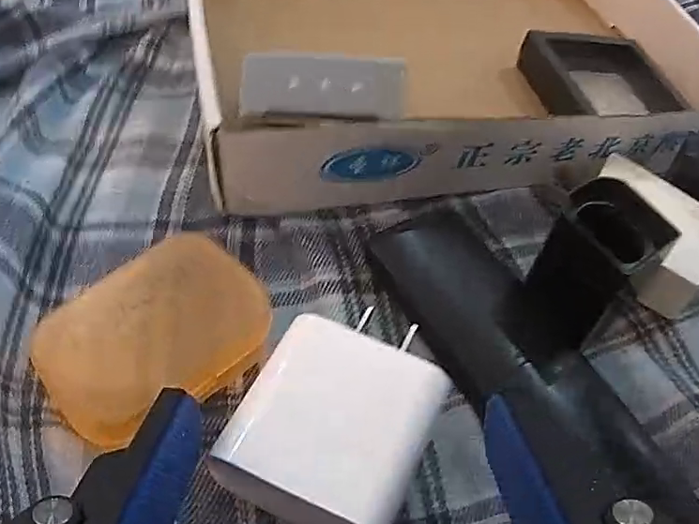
Suppose a calibration error shifted a marker from the white charger at x=329, y=447 to the long black cylinder at x=477, y=302. In which direction is the shift, left or right?

right

In the picture, is moving to the long black cylinder at x=477, y=302 from the centre a move towards or away from the left edge?

away from

